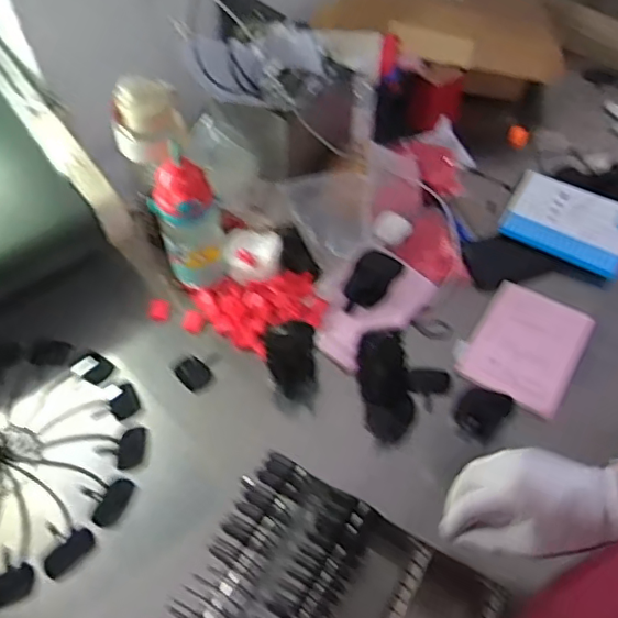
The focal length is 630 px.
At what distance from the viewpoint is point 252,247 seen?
885 mm

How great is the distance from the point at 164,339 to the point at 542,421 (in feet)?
1.61

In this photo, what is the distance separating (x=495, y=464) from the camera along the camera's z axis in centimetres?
53.8

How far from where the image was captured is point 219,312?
862 millimetres

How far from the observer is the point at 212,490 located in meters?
0.74

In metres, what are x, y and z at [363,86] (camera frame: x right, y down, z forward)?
(0.082, -0.335, 0.947)

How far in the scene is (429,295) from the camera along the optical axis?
866mm

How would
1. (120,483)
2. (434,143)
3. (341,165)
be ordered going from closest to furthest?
(120,483)
(341,165)
(434,143)

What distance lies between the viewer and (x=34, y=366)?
838 millimetres

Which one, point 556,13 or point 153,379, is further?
point 556,13

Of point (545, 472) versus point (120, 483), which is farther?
point (120, 483)

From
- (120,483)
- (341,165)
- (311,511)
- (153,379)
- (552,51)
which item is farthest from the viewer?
(552,51)

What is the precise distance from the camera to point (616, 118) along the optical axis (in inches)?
43.78

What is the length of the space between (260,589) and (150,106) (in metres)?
0.56

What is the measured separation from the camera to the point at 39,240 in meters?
0.81

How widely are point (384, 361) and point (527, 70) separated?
76.7 cm

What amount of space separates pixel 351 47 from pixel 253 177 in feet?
0.87

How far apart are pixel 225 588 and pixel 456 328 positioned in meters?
0.45

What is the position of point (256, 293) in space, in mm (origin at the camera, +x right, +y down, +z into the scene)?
(-71, -22, 860)

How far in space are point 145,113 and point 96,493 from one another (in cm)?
45.4

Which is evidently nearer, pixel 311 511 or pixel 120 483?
pixel 311 511

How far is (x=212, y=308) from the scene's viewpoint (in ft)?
2.85

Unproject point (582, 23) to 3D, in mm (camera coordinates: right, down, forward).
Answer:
(528, -551, 1216)
